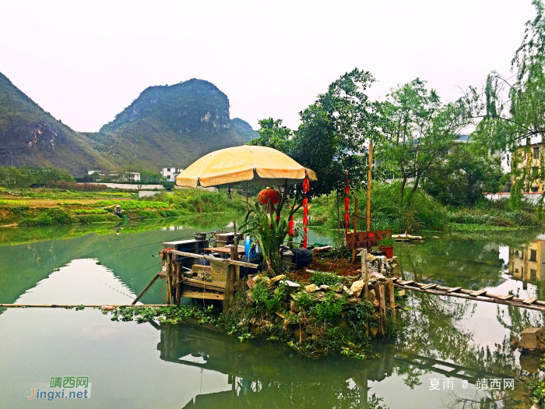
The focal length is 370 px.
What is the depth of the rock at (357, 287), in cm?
593.8
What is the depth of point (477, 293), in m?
6.074
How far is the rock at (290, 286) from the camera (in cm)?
595.1
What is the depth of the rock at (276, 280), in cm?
607.8
